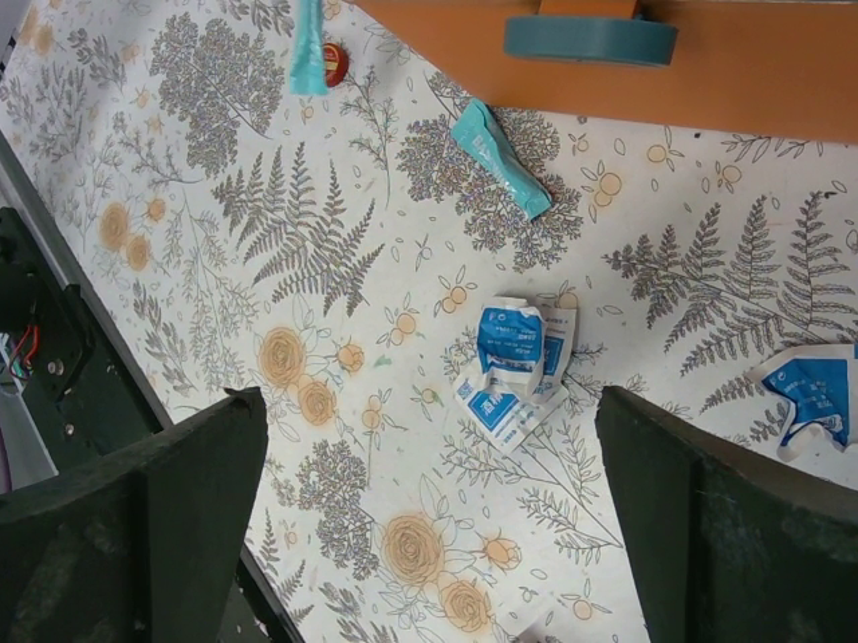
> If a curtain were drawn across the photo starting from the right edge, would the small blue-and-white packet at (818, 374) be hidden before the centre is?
yes
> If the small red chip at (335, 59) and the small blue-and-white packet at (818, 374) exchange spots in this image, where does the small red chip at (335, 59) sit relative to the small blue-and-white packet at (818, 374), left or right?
right
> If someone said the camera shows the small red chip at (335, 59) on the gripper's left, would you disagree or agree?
agree
